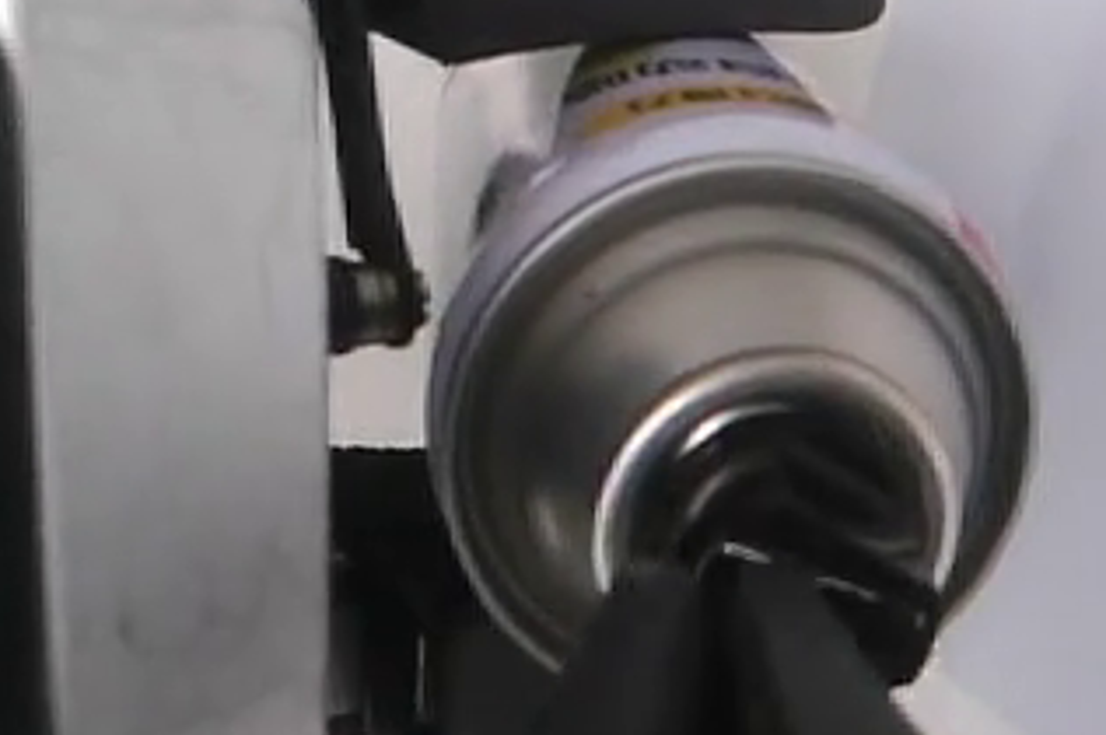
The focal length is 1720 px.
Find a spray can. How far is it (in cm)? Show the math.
Pixel: (708, 288)
Edge pixels: (433, 378), (1004, 292)
Span in pixels = sqrt((1004 - 433)^2 + (378 - 292)^2) = 577 px
Physical span: about 5.8 cm
Depth = focal length * physical span / span in pixels = 1720 * 5.8 / 577 = 17.3 cm
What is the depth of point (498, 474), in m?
0.17
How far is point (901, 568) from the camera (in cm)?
15.1
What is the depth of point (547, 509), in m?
0.17
